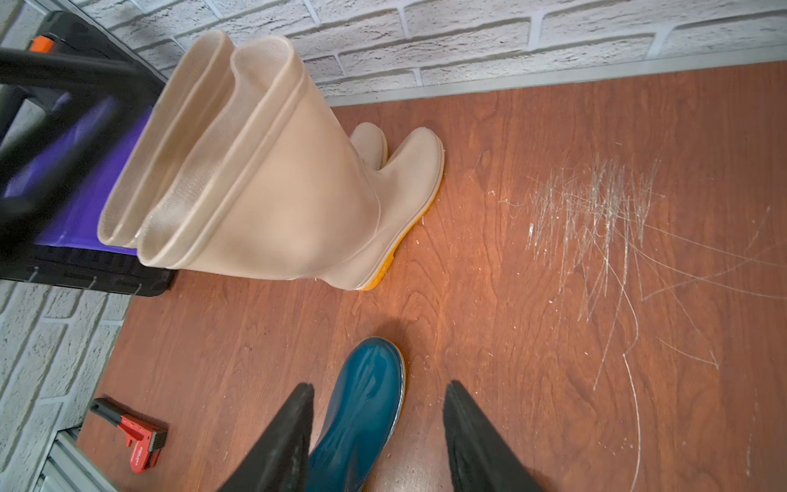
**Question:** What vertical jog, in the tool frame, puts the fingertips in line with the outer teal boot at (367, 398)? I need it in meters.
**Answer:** Go 0.203 m down.

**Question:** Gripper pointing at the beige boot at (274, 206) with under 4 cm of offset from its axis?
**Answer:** no

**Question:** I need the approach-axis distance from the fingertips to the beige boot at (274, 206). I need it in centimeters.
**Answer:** Approximately 12.8 cm.

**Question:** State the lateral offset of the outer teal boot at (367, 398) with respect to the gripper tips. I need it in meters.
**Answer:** 0.016 m left, roughly.

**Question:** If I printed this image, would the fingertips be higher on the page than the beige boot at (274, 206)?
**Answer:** No.

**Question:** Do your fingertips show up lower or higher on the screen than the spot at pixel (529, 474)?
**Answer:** The fingertips are higher in the image.

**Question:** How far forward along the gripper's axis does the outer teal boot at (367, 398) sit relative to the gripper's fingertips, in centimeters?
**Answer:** Looks like 14.5 cm.

